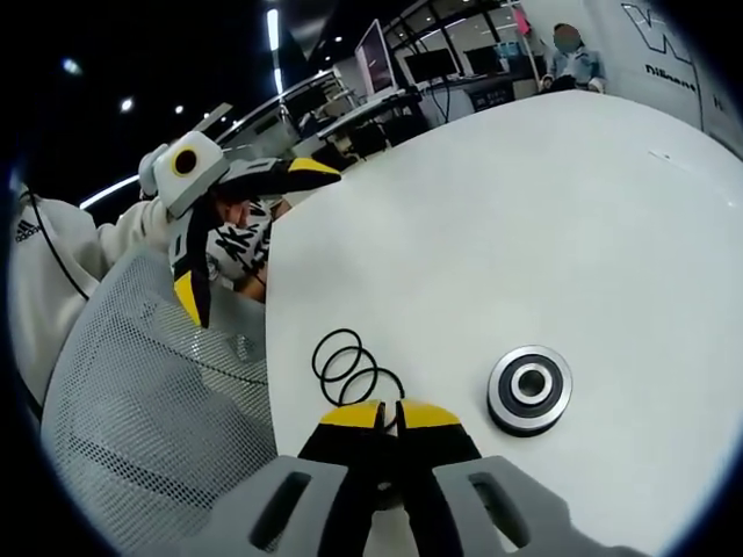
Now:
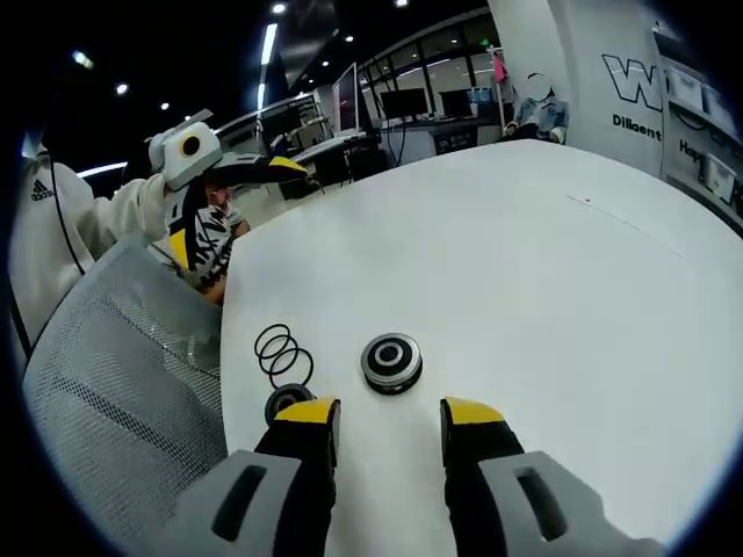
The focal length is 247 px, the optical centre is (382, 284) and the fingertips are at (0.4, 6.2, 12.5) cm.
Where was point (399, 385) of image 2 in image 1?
[540, 427]
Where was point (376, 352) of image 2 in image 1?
[513, 379]
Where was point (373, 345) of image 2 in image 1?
[505, 367]
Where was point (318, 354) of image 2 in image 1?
[409, 377]
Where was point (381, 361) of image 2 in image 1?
[521, 395]
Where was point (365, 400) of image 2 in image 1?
[485, 440]
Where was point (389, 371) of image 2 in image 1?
[533, 410]
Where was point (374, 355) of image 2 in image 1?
[510, 384]
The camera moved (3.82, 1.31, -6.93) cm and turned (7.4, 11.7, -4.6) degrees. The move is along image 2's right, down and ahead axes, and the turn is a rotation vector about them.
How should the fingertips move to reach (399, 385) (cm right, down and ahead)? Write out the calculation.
In image 1: (540, 427)
Lens distortion: too large to triangulate
Depth by eye ≈ 15.1 cm
Right of the camera ≈ 1.1 cm
Down from the camera ≈ 6.6 cm
Offset = (right, down, depth) - fingertips = (1.1, 6.6, 15.1) - (0.4, 6.2, 12.5) = (0.7, 0.4, 2.6) cm
Between the fingers? no
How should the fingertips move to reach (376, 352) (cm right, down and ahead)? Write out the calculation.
In image 1: (513, 379)
Lens distortion: too large to triangulate
Depth by eye ≈ 16.7 cm
Right of the camera = (x - centre x) * depth / focal length = (376 - 382) * 16.7 / 247 = -0.4 cm
Down from the camera = (y - centre y) * depth / focal length = (352 - 284) * 16.7 / 247 = 4.6 cm
Offset = (right, down, depth) - fingertips = (-0.4, 4.6, 16.7) - (0.4, 6.2, 12.5) = (-0.8, -1.6, 4.2) cm
Between the fingers? no
